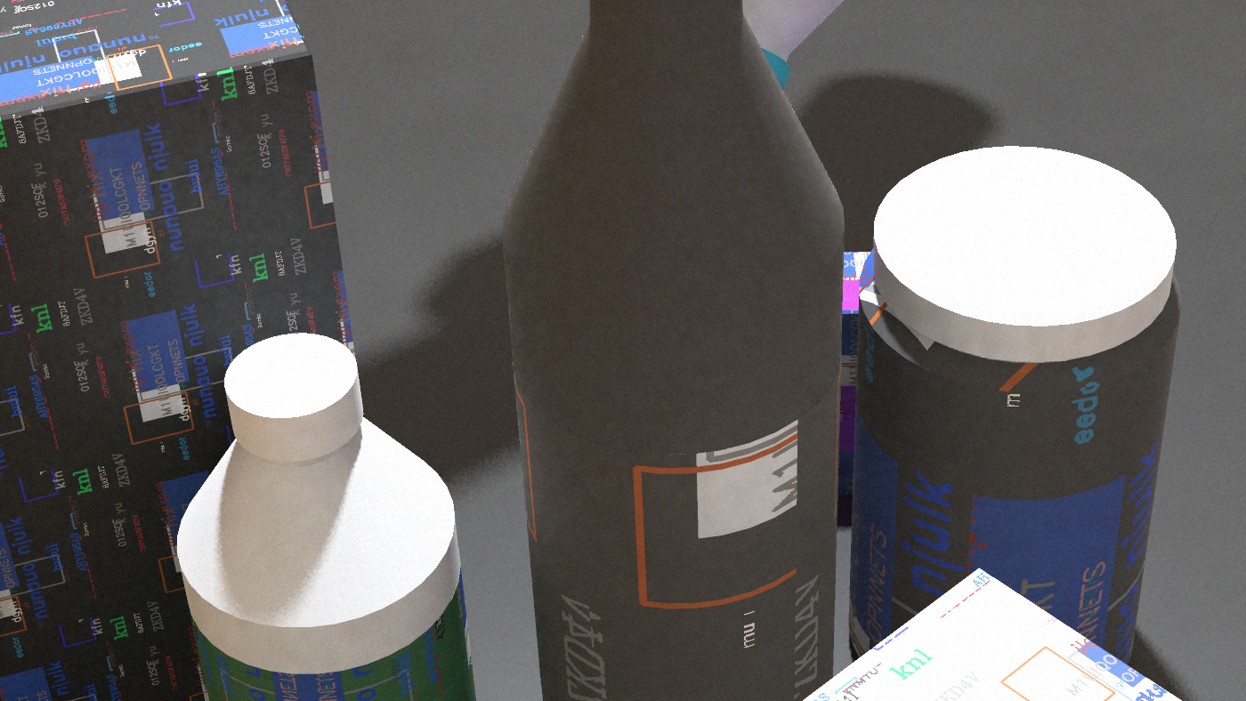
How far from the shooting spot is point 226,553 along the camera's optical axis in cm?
53.9

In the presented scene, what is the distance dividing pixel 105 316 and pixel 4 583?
0.09 meters

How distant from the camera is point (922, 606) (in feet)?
2.03

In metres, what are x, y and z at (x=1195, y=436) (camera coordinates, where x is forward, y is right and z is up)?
(0.735, 0.180, -0.027)

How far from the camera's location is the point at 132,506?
0.60 m

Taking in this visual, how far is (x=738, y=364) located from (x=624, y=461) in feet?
0.12

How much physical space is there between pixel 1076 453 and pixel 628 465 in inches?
4.90

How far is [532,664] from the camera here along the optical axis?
0.67 m

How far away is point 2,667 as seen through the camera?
2.022ft

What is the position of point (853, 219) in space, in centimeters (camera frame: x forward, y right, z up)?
(83.1, 8.2, 4.7)

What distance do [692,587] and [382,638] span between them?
0.07 m

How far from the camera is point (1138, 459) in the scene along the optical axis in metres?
0.59

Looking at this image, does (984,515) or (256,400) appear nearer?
(256,400)

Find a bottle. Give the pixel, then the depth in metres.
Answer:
(321, 545), 0.533 metres

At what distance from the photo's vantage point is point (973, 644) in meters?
0.51

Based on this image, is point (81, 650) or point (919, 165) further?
point (919, 165)

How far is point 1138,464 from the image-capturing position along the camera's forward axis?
59.3cm
